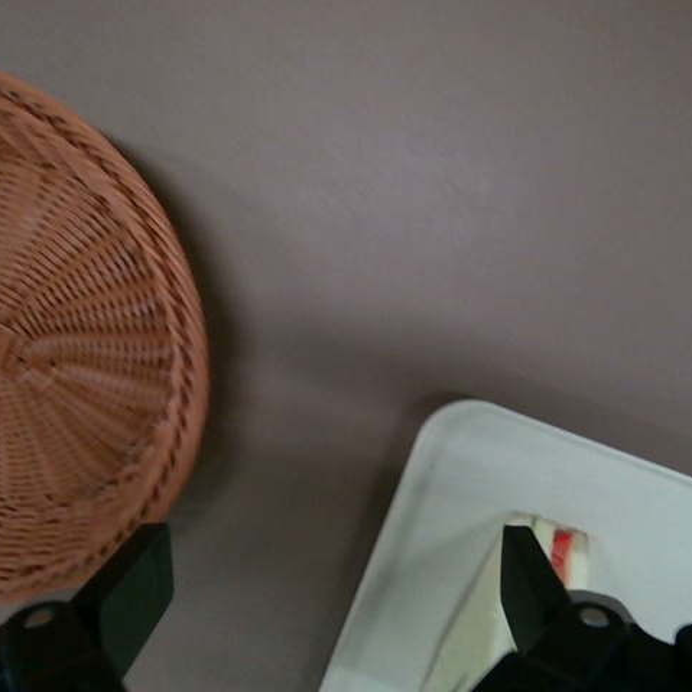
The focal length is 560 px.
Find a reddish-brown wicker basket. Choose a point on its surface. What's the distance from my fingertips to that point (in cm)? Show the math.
Where the fingertips would meet: at (340, 532), depth ≈ 16.3 cm
Reddish-brown wicker basket: at (62, 356), depth ≈ 33.6 cm
Forward = object depth − fingertip depth = 33.6 − 16.3 = 17.3 cm
Right of the fingertips ≈ -18.0 cm
Down from the fingertips ≈ -5.0 cm
Distance = √(forward² + right² + down²) = √(17.3² + (-18.0)² + (-5.0)²) = 25.5 cm
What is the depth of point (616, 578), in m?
0.347
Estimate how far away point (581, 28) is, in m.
0.303
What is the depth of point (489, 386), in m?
0.336
